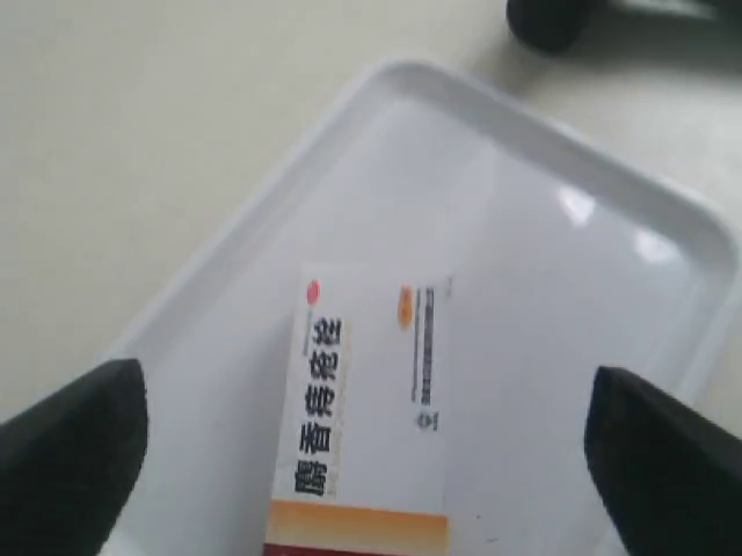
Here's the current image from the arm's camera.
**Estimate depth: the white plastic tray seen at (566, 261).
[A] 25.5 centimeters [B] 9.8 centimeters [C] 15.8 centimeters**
A

